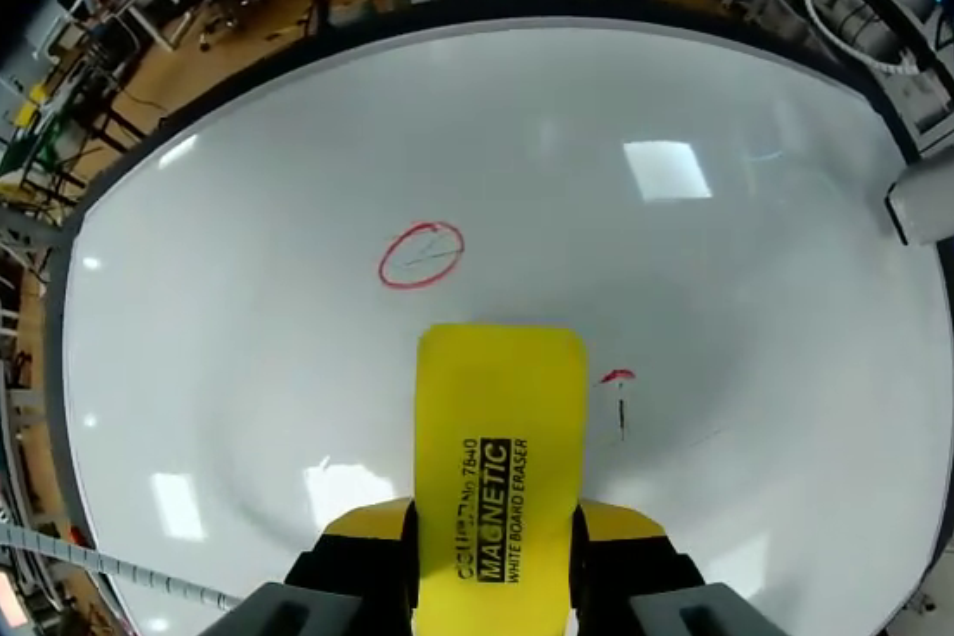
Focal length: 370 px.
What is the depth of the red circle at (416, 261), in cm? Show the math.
Real span: about 3.8 cm
Endpoints: (390, 288), (454, 224)
Span in the image = sqrt((454 - 390)^2 + (288 - 224)^2) = 91 px
Depth = focal length * real span / span in the image = 370 * 3.8 / 91 = 15.5 cm
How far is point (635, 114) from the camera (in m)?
0.153
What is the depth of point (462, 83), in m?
0.157
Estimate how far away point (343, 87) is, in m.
0.160
